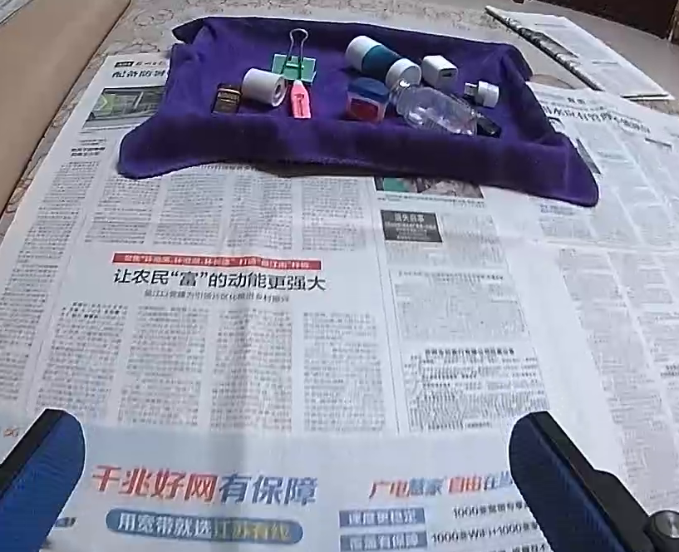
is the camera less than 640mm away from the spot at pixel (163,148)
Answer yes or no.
Yes

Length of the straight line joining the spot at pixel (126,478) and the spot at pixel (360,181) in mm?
265

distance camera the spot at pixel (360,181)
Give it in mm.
385

